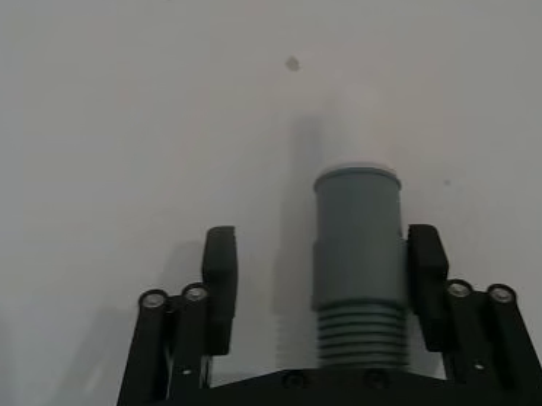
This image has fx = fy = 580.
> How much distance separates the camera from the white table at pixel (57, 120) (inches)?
7.7 in.
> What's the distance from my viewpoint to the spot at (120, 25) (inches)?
8.2 in.
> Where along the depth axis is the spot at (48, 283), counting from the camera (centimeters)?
17.5 cm.
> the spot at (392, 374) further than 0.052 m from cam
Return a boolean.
True
